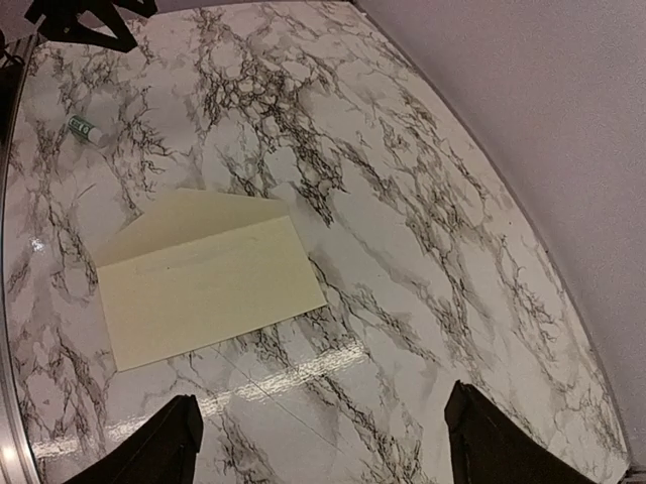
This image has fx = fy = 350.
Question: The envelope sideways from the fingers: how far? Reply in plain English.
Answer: For the fingers to line up with the envelope, the hand should shift 4.1 in to the left.

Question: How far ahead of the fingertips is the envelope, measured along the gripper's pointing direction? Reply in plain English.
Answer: The fingertips would come level with the envelope after a forward move of 9.3 in.

